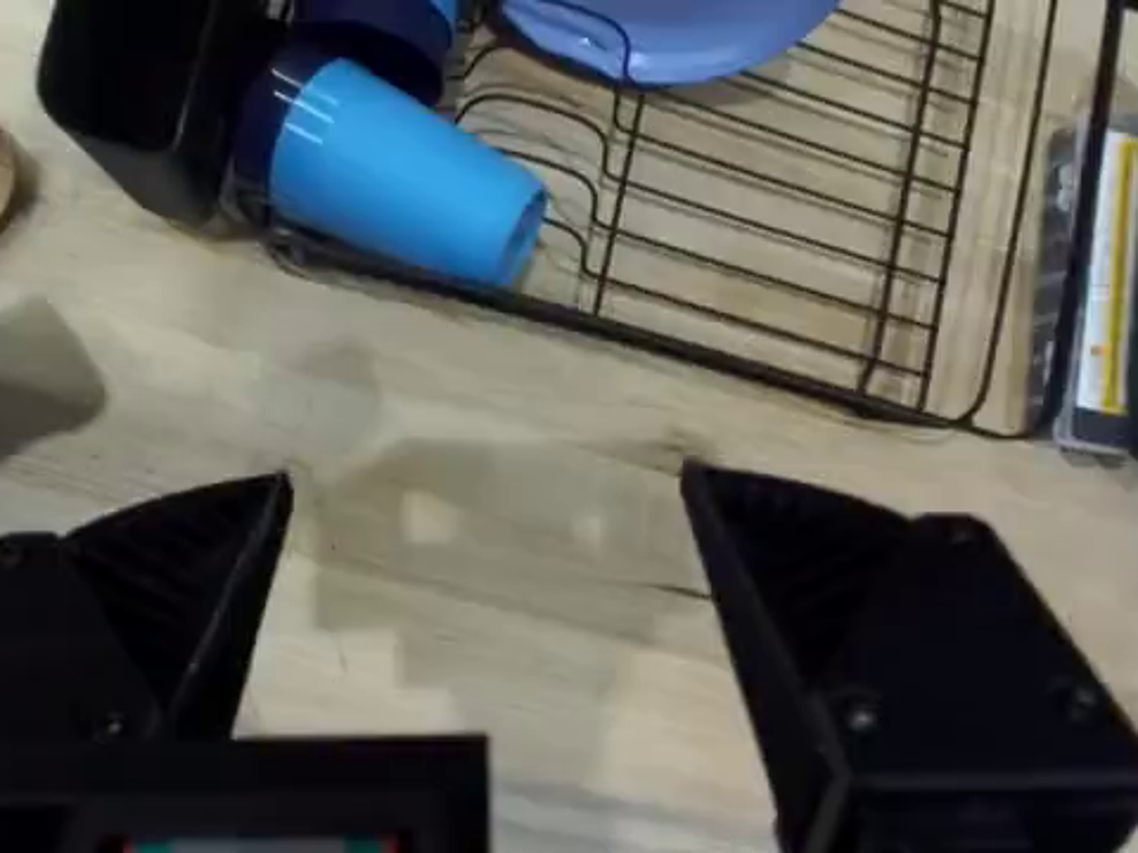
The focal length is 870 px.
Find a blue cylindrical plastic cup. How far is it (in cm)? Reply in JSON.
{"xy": [366, 169], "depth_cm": 35.3}
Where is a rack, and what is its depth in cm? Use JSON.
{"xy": [788, 240], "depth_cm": 48.2}
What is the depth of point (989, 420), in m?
0.491
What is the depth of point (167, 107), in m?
0.378
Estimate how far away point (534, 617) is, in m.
0.445
